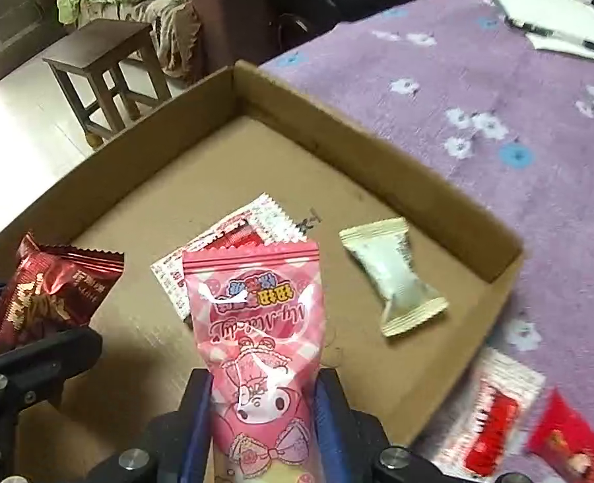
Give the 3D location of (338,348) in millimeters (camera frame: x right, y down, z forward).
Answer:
(19, 48, 178)

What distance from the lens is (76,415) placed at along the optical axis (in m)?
0.160

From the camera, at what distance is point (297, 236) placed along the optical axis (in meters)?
0.203

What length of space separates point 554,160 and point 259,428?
26.4 cm

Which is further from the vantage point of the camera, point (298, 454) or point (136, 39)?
point (136, 39)

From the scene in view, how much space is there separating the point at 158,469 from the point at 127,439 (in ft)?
0.351

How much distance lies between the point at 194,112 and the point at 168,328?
13.5 centimetres

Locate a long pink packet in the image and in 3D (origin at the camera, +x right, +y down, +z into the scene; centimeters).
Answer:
[261, 372], at (-0.9, 3.5, 10.4)

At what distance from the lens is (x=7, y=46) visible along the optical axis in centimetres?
201.3

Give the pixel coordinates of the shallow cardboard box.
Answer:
(498, 253)

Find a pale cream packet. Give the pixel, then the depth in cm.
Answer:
[393, 279], 17.8 cm

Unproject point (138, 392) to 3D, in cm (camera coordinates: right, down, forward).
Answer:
(-7.3, 6.9, 16.7)

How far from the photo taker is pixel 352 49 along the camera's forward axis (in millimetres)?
313

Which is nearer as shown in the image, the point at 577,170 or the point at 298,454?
the point at 298,454

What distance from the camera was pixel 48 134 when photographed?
5.122 ft

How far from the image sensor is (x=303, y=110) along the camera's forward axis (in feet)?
0.733

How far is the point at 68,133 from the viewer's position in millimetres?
1534

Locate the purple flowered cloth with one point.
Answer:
(563,147)

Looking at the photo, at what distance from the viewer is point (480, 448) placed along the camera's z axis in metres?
0.140

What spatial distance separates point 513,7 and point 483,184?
0.320 meters

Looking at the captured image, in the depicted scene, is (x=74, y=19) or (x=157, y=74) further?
(x=74, y=19)
